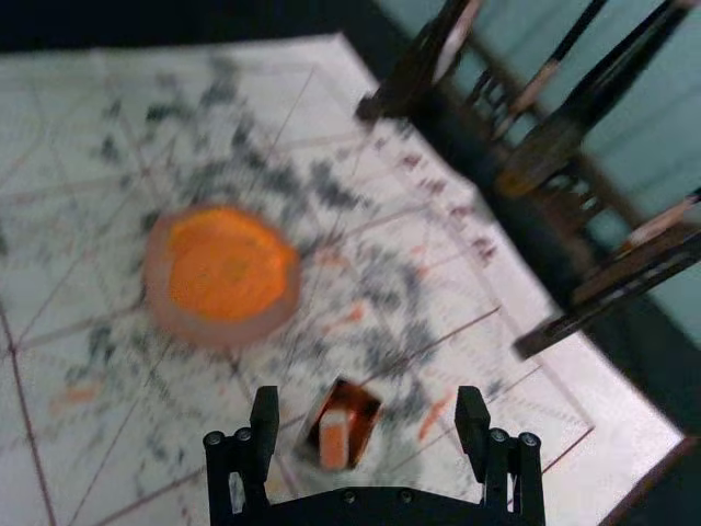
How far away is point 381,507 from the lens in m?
0.10

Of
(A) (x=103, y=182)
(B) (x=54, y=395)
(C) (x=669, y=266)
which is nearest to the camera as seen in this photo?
(B) (x=54, y=395)

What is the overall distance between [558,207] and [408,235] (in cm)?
10.9

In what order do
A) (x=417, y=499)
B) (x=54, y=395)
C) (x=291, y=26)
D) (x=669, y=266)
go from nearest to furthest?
(x=417, y=499) → (x=54, y=395) → (x=669, y=266) → (x=291, y=26)

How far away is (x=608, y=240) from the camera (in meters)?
0.39

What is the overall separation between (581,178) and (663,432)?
187mm

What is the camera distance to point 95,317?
0.24 m

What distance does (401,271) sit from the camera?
0.32 m

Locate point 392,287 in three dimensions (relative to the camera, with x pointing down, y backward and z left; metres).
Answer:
(0.017, -0.305, -0.032)

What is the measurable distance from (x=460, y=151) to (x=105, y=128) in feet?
1.00

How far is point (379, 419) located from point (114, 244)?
0.643ft

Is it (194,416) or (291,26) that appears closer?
(194,416)

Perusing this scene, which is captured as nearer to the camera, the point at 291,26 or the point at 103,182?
the point at 103,182

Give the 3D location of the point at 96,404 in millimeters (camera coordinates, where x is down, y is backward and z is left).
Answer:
(72, -218, 128)

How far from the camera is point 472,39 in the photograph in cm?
33.5

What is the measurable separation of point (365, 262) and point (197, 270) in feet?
0.38

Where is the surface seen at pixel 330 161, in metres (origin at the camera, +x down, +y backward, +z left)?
(-0.086, -0.364, 0.015)

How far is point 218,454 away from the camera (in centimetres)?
13.1

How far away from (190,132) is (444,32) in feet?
0.71

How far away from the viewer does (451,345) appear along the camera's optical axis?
11.67 inches

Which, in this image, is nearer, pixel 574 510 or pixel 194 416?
pixel 194 416

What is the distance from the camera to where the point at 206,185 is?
315 mm

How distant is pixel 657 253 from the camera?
0.25 metres
